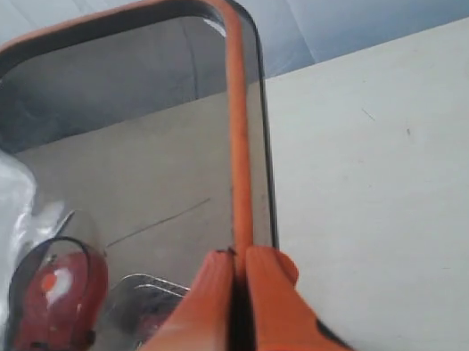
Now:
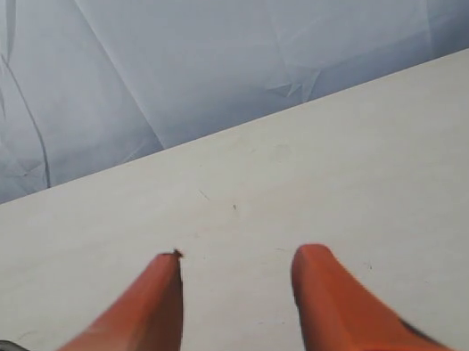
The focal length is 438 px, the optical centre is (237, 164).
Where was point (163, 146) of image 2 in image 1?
[315, 59]
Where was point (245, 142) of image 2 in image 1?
[422, 56]
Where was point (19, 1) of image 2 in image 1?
out of view
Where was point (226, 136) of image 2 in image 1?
[395, 49]
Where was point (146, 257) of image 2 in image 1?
[301, 179]
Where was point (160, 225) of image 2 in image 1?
[316, 146]
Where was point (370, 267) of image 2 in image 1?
out of view
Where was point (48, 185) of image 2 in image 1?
[196, 97]
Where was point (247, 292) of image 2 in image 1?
[425, 231]
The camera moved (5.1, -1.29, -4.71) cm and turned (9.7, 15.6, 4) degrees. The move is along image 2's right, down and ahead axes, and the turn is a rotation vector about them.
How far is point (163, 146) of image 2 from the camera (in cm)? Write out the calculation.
Same point in image 1: (315, 59)
Lens distortion: small
Corrected for the turn = (315, 59) rotated by (-9.7, -15.6, -4) degrees = (189, 135)
Parallax in x = 189 - 163 = 26 px
Pixels from centre = 189 - 237 = -48 px
Depth = (focal length * move right - pixels from centre * move ahead) / parallax = (438 * 5.1 - (-48) * (-4.71)) / 26 = (2233.8 - 226.08) / 26 = 2007.72 / 26 = 77.2 cm
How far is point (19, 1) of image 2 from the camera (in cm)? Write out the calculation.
Same point in image 1: out of view, so can't triangulate
Depth by eye: about 59.8 cm
